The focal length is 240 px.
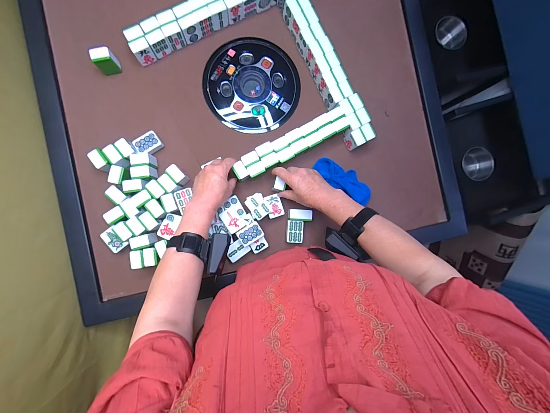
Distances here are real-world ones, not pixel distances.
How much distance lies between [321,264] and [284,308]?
8.1 cm

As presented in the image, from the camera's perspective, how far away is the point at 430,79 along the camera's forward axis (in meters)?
0.62

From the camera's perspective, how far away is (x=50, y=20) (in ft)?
1.75

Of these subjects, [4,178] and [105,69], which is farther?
[105,69]

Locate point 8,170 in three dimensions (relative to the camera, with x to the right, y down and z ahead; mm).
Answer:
(-487, -66, 437)

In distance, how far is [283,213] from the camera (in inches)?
22.01

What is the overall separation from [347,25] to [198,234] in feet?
2.05

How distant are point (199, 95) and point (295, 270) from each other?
18.58 inches

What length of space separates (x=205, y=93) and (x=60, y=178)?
0.37m

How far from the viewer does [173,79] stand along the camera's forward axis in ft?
1.83

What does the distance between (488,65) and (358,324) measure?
1319mm

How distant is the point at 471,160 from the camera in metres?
1.03

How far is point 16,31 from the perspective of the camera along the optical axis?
0.50m

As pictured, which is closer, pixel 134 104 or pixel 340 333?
pixel 340 333

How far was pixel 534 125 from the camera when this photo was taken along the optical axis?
3.650 feet

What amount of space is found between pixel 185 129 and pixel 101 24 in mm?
317

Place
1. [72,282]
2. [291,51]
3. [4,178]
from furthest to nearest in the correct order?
[291,51]
[72,282]
[4,178]

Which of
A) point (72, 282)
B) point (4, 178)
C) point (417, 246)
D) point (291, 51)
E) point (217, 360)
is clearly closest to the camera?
point (217, 360)

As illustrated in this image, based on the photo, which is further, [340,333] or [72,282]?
[72,282]

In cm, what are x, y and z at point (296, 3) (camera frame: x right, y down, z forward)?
(5.0, -46.2, 54.6)

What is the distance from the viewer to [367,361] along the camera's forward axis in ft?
0.70

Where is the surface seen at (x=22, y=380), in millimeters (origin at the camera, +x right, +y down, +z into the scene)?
(-394, 271, 374)

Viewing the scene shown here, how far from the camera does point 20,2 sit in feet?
1.71
